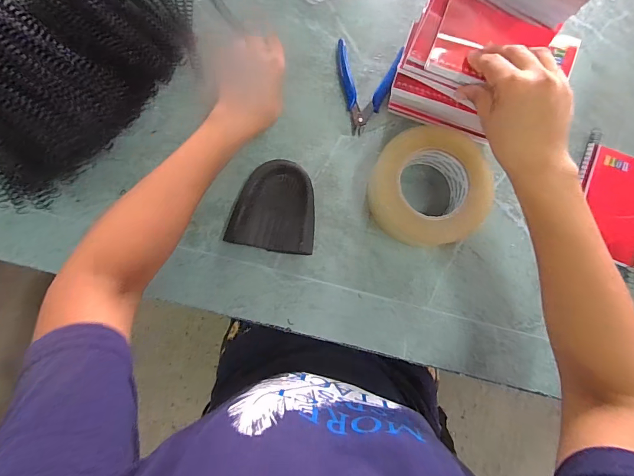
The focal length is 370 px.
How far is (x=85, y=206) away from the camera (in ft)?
1.492

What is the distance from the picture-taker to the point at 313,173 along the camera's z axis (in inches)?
17.70

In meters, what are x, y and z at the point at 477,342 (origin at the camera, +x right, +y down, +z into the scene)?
(0.191, 0.124, 0.436)

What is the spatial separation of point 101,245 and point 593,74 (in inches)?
24.05

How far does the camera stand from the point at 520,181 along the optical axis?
0.309m

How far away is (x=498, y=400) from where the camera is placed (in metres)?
1.218

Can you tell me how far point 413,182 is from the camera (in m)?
0.454

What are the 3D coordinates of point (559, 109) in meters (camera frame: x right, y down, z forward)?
(0.190, -0.101, 0.287)

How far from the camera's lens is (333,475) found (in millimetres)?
268

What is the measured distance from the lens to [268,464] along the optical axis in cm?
25.4

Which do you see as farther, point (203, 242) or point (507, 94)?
point (203, 242)

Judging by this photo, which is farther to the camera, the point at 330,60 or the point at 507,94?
the point at 330,60

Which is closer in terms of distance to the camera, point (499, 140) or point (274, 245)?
point (499, 140)

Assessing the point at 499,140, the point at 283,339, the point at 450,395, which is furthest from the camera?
the point at 450,395

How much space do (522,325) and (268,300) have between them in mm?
304

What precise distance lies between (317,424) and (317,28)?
46.0cm

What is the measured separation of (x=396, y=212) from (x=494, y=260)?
0.464 feet

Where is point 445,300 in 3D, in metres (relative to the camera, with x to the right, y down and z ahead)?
(0.155, 0.076, 0.440)

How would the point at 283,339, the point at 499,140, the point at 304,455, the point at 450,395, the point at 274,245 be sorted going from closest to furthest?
the point at 304,455, the point at 499,140, the point at 274,245, the point at 283,339, the point at 450,395

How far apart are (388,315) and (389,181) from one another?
0.519ft

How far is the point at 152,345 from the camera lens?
1.237m

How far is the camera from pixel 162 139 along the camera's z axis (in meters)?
0.458

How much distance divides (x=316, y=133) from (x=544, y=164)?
25.6 cm
